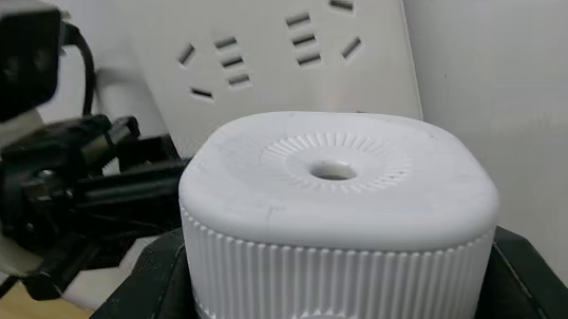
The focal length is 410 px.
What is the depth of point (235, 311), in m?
0.067
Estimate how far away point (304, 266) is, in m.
0.061
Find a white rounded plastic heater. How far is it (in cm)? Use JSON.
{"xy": [338, 229], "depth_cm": 6.0}
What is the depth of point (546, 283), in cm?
6.6
